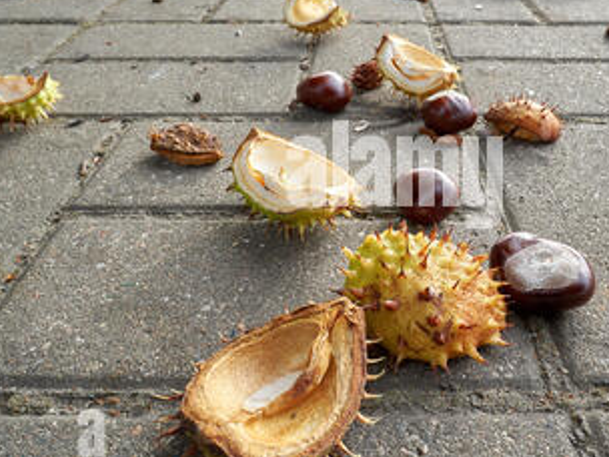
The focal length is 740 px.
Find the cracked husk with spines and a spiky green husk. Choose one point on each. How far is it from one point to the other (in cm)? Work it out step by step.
Cracked husk with spines: pixel (281, 393), depth ≈ 22.9 cm
Spiky green husk: pixel (425, 295), depth ≈ 24.0 cm
Gap in the image plane ≈ 5.4 cm
Depth gap = 24.0 - 22.9 = 1.1 cm
Total distance = √(gap in the image plane² + depth gap²) = √(5.4² + 1.1²) = 5.5 cm
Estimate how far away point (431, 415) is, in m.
0.236
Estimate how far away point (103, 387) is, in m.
0.244
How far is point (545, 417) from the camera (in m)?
0.238
